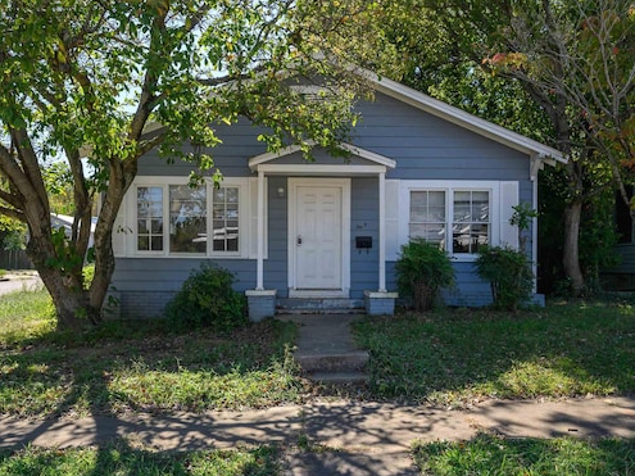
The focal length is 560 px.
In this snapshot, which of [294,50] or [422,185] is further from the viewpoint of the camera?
[422,185]

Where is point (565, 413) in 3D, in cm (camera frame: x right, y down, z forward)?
(226, 160, 522)

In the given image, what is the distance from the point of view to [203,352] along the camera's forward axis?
7.23m

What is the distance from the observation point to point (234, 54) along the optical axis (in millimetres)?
7398

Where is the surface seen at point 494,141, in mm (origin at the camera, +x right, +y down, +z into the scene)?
(3301, -1799, 10578)

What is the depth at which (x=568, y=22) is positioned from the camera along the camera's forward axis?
8643 mm

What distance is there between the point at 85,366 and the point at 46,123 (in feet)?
9.56

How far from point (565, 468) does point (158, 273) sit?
7969 millimetres

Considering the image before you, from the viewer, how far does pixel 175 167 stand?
1034 centimetres

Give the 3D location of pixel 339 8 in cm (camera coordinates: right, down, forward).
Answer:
(32, -335, 817)

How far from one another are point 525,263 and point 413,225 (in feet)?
6.82

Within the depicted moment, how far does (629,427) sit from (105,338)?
6.83 m

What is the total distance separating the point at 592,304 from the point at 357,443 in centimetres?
824

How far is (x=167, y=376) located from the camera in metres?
6.10

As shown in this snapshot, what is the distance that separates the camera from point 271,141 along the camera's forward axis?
8629 mm

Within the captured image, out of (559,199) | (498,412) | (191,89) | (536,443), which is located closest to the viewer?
(536,443)

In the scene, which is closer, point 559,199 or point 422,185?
point 422,185

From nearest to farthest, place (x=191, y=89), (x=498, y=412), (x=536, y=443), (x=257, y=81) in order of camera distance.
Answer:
(x=536, y=443)
(x=498, y=412)
(x=191, y=89)
(x=257, y=81)

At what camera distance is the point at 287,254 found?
34.3 ft

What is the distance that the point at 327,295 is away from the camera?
10430 mm

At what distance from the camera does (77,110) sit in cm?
643

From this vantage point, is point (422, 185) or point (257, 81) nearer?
point (257, 81)

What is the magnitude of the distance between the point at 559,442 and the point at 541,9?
9155mm
